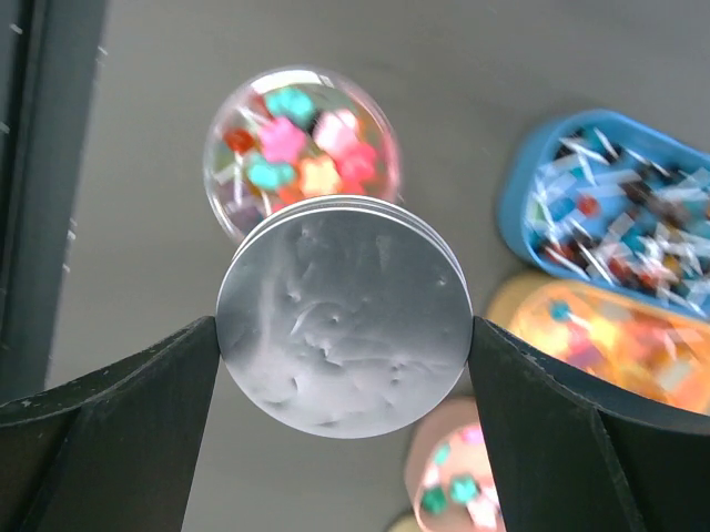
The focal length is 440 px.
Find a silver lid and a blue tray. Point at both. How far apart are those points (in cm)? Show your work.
Silver lid: at (346, 313), depth ≈ 14.1 cm
Blue tray: at (536, 218), depth ≈ 30.0 cm
Gap in the image plane ≈ 13.8 cm
Depth gap = 30.0 - 14.1 = 15.9 cm
Distance = √(gap in the image plane² + depth gap²) = √(13.8² + 15.9²) = 21.1 cm
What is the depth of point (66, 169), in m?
0.26
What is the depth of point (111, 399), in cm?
8.0
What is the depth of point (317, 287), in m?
0.14
